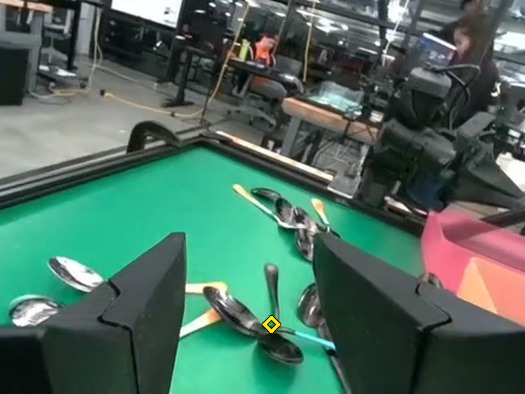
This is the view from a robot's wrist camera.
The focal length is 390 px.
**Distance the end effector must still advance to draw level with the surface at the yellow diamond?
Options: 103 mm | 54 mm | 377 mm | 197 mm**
197 mm

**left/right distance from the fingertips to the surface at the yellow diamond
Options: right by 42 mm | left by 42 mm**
right by 42 mm

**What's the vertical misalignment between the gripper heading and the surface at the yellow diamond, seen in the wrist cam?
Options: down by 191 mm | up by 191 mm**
down by 191 mm

